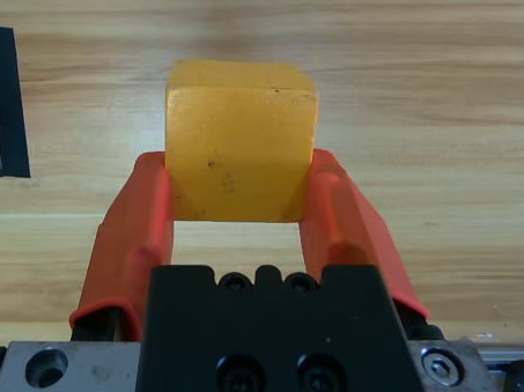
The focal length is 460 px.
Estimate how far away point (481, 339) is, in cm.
34.9
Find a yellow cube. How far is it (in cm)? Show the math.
Location: (241, 119)
Opposite edges: (166, 139), (313, 144)
Apparent span = sqrt((313 - 166)^2 + (144 - 139)^2) = 147 px
True span ≈ 4.0 cm
Depth = focal length * true span / apparent span = 460 * 4.0 / 147 = 12.5 cm
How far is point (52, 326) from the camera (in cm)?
35.0
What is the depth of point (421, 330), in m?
0.087
